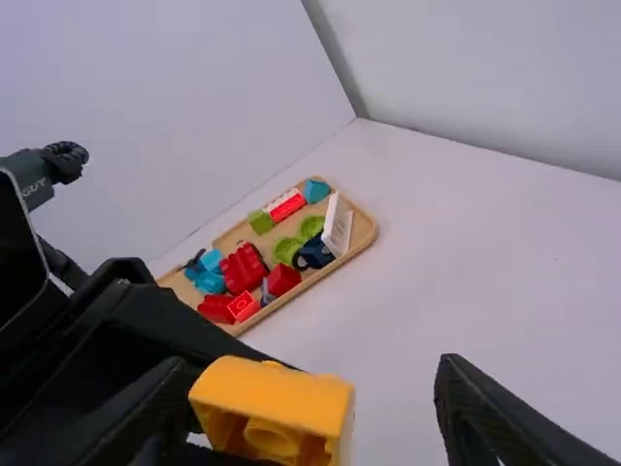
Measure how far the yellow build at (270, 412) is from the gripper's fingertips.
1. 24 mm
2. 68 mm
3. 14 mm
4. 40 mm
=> 1.
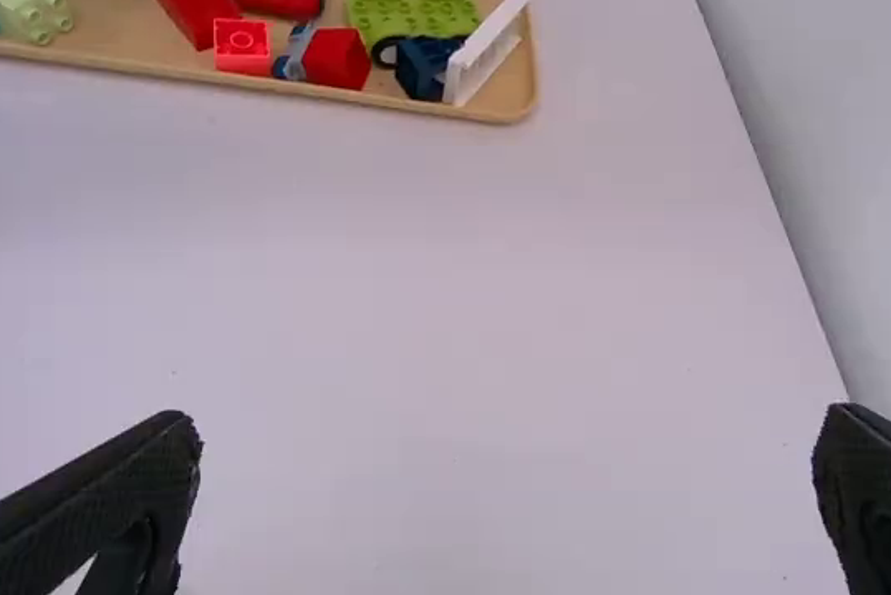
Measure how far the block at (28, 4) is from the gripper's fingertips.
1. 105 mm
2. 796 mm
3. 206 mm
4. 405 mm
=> 4.
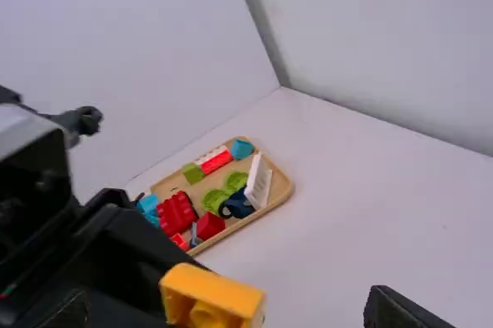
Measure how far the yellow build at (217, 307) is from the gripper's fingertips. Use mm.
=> 17 mm
